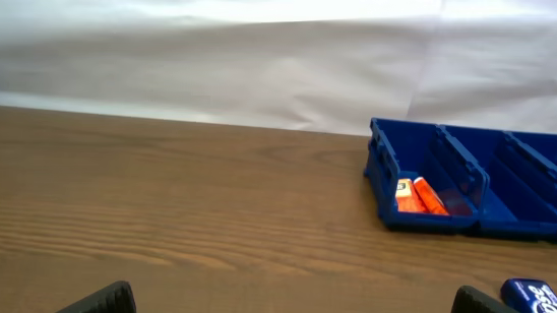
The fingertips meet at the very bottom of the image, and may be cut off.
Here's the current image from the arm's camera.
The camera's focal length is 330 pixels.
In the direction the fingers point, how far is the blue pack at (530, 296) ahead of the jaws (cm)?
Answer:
In the gripper's forward direction, the gap from the tips to the blue pack at (530, 296) measures 15.7 cm.
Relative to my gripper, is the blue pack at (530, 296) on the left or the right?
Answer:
To center on the blue pack at (530, 296), the arm must translate right.
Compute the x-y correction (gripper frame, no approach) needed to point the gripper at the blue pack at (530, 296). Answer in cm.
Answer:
The sideways and vertical offset from the gripper's axis to the blue pack at (530, 296) is 20.6 cm to the right and 14.4 cm down.
